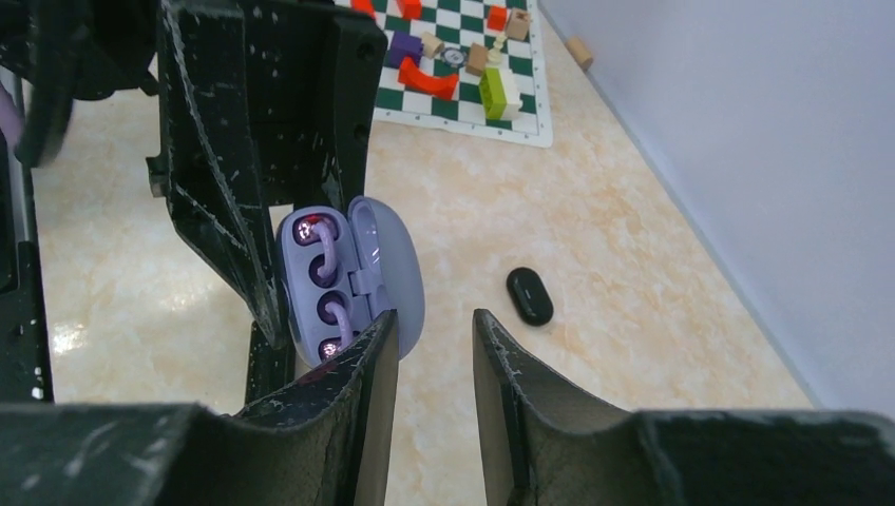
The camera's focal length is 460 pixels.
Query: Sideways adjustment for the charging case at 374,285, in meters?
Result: 0.023 m left.
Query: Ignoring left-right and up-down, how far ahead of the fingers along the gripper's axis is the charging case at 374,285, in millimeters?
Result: 19 mm.
